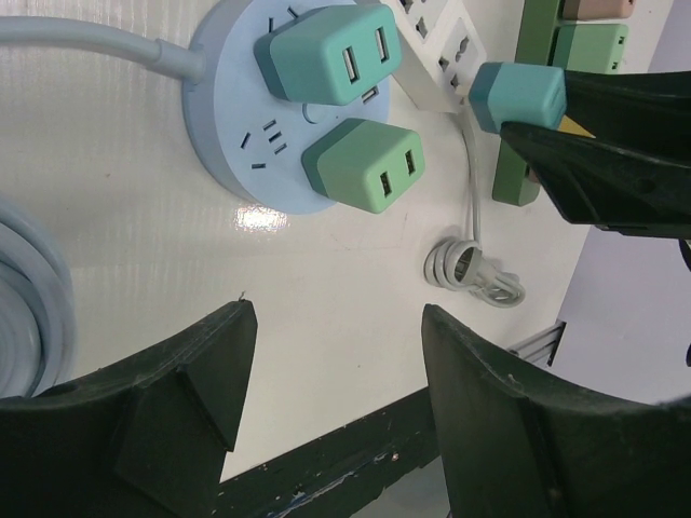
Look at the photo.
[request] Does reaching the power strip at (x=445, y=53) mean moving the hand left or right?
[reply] Right
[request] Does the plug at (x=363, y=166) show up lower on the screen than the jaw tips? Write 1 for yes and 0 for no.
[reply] 0
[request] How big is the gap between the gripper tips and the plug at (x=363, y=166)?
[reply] About 6.7 cm
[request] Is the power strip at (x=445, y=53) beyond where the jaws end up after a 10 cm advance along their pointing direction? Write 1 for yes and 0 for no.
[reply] 1
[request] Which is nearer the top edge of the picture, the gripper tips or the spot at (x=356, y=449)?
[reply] The gripper tips
